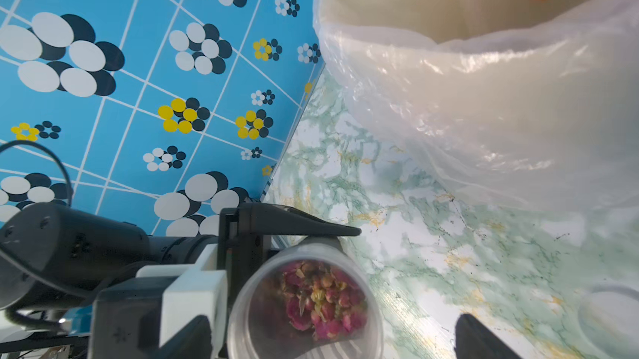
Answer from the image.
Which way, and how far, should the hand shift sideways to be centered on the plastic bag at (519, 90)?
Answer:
Right: 77 millimetres.
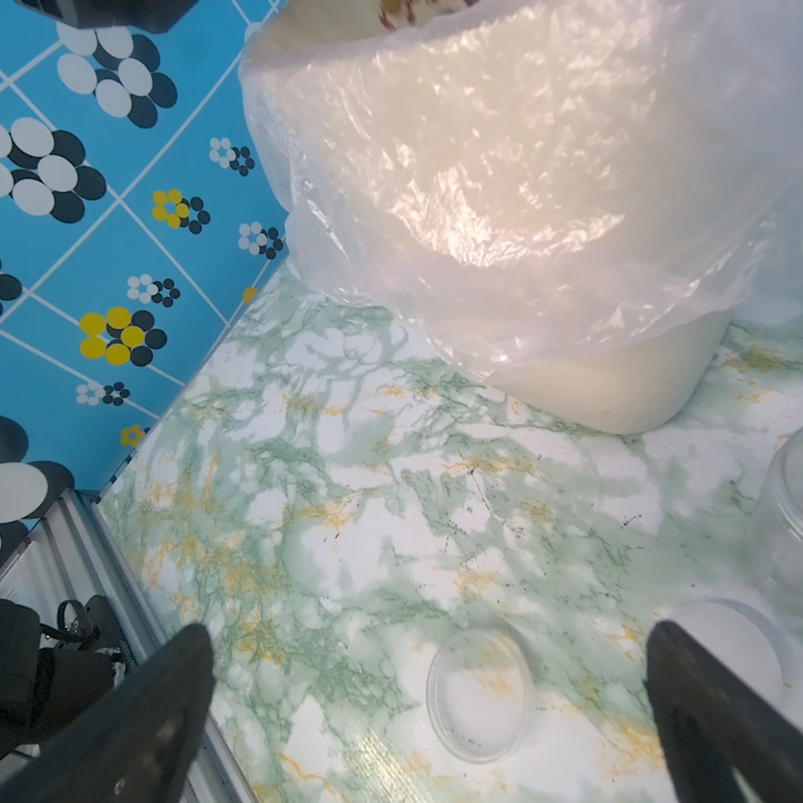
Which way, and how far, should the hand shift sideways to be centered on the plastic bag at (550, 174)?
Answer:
Right: 35 millimetres.
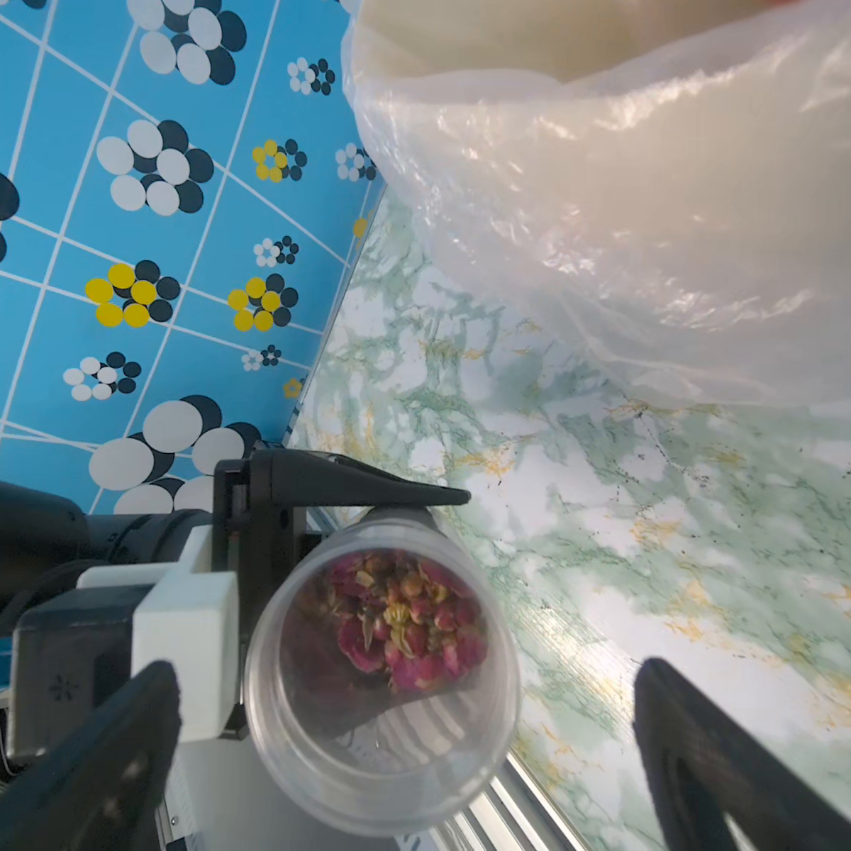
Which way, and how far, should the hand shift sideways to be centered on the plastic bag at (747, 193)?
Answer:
Right: 74 millimetres.
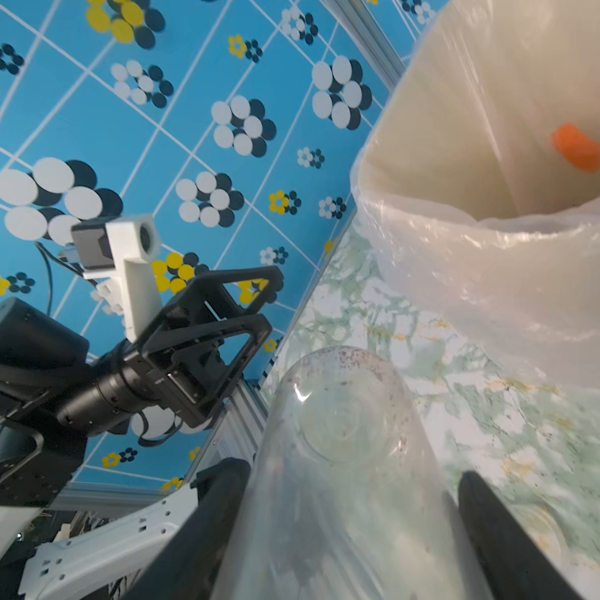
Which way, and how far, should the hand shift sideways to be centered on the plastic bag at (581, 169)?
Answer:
Right: 226 millimetres.
